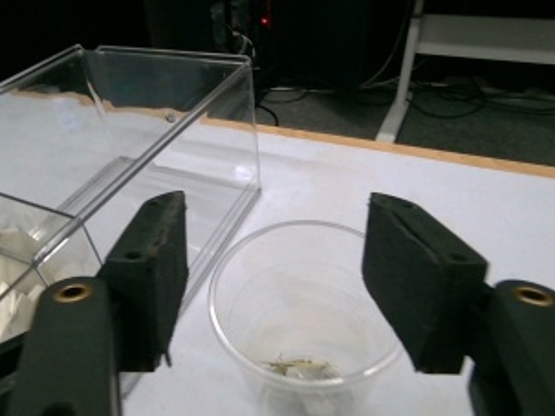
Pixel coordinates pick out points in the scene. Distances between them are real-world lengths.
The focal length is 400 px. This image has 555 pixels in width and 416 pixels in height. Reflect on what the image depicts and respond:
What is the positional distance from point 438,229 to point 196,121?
0.158 metres

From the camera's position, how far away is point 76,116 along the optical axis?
0.316 meters

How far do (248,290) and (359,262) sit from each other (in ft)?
0.156

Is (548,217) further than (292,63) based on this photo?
No

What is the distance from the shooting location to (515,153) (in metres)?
1.560

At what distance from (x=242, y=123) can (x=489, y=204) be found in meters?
0.200

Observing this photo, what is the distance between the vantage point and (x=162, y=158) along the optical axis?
18.9cm

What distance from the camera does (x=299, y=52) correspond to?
1.841m

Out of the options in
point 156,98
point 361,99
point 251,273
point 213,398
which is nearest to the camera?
point 251,273

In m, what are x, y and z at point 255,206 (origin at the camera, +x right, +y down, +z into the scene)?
(-0.018, -0.001, 0.318)

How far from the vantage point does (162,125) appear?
1.061 ft

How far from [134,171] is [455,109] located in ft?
6.258

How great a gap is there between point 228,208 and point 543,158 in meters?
1.610

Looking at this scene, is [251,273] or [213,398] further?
[213,398]

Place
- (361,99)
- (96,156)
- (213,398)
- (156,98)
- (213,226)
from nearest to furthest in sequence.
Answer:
(213,398) → (213,226) → (156,98) → (96,156) → (361,99)

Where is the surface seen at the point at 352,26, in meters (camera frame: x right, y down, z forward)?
(0.273, -0.668, 1.494)

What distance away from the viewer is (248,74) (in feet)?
0.844

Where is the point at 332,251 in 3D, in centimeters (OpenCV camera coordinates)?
(2.3, 1.8, 16.9)

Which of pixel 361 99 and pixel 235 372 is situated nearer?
pixel 235 372

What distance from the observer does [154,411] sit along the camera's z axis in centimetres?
19.9

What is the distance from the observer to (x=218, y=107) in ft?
0.757

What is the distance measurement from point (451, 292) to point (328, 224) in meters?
0.093

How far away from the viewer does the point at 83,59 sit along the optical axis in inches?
11.97
